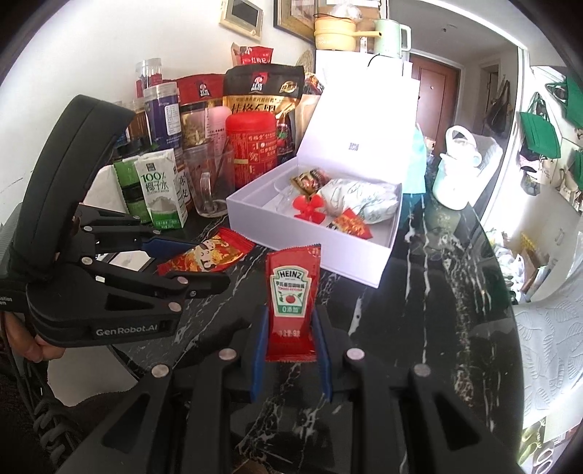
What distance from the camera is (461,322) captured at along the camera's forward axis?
207 mm

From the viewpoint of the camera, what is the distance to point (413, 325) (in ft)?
0.695

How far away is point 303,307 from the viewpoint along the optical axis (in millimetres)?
123

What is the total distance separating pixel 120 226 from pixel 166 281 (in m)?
0.068

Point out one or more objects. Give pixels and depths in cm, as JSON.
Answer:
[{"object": "red Heinz ketchup sachet", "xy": [291, 291], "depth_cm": 13.0}]

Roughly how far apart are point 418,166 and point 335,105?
0.232 m

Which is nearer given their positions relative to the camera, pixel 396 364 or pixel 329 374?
pixel 329 374

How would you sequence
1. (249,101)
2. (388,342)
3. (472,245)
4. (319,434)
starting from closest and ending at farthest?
(319,434), (388,342), (472,245), (249,101)

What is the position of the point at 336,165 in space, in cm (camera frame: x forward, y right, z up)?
(41.1, 9.4, 17.1)

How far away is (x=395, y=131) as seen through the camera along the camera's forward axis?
0.367 metres

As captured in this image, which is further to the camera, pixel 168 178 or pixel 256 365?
pixel 168 178

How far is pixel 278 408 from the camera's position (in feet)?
0.506

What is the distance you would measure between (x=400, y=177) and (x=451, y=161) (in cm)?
15.7

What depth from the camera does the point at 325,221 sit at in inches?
13.80

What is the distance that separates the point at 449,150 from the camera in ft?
1.180

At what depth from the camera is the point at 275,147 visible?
16.12 inches

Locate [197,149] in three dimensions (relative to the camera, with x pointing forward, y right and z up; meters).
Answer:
(0.346, -0.163, 0.184)

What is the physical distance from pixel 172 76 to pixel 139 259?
45.8cm
